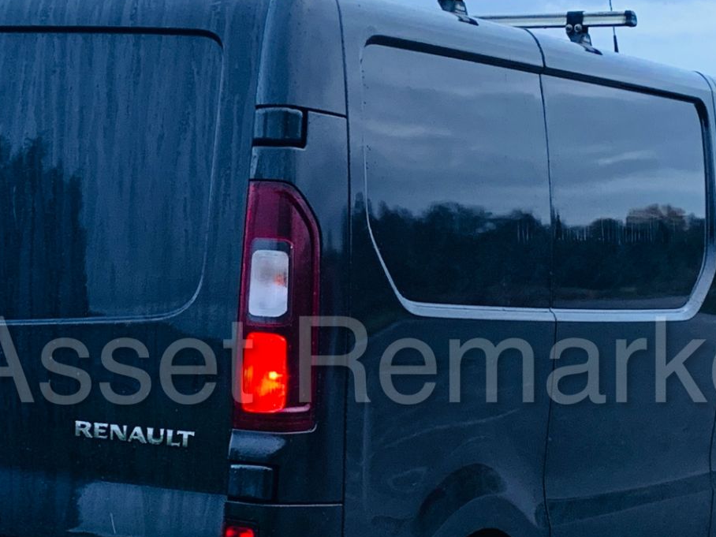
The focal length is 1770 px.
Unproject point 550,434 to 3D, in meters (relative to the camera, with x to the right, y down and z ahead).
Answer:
(0.52, 0.45, 4.77)

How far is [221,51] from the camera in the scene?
154 inches

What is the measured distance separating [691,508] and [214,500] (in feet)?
7.59

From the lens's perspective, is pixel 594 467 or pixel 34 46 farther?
pixel 594 467

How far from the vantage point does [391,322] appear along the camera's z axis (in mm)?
4049

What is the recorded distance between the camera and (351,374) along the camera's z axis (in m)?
3.91

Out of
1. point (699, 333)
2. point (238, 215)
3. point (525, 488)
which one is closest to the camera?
point (238, 215)

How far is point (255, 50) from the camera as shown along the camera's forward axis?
386 cm

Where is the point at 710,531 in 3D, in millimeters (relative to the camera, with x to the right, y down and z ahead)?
(1151, 858, 5800)

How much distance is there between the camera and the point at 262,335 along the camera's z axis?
3795 mm

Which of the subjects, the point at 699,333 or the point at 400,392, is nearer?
the point at 400,392

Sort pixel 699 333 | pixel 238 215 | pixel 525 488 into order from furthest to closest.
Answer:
pixel 699 333 > pixel 525 488 > pixel 238 215

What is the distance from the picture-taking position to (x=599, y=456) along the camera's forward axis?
5030 mm

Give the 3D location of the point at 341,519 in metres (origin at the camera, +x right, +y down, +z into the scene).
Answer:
(-0.04, 0.55, 3.88)

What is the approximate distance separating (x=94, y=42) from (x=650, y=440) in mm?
2234

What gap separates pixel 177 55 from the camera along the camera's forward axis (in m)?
3.94

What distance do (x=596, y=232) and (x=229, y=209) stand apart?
4.96 ft

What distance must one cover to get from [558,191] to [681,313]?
0.87m

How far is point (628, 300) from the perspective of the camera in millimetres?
5191

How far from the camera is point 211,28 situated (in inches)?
154

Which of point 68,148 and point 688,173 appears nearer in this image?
point 68,148

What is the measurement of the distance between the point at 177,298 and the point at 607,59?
194 centimetres

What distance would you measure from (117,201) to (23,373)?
0.46 meters
